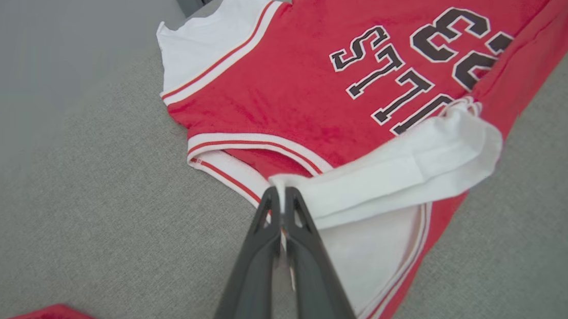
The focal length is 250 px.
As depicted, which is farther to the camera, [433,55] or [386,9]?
[386,9]

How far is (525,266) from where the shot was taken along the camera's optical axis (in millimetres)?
162

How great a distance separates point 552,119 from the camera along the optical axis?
0.642ft

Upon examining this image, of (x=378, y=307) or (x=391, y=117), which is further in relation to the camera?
(x=391, y=117)

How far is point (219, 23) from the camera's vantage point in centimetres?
29.0

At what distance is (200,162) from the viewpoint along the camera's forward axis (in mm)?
212

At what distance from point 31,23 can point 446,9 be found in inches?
24.34

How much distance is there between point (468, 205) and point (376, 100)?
0.108 metres

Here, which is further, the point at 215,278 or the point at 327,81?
the point at 327,81

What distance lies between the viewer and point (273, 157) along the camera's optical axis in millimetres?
205

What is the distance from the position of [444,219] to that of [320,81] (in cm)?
14.9

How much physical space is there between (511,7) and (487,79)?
10.7cm

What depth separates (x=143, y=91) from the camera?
26.7cm

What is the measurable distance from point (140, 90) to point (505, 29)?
35.8 cm

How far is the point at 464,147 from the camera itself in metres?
0.116

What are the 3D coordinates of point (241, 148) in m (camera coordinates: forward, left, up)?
(0.210, 0.035, 0.009)

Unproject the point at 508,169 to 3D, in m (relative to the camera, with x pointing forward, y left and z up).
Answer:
(0.184, -0.174, -0.008)

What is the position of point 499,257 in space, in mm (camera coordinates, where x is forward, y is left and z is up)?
(165, -153, -69)

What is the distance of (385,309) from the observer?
149 millimetres

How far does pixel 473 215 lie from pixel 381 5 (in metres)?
0.214

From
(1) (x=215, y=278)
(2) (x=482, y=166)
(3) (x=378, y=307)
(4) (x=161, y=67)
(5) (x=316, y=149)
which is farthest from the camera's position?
(4) (x=161, y=67)

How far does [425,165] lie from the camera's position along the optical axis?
0.118 meters

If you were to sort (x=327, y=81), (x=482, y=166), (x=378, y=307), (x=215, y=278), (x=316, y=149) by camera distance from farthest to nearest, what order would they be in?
(x=327, y=81)
(x=316, y=149)
(x=215, y=278)
(x=378, y=307)
(x=482, y=166)
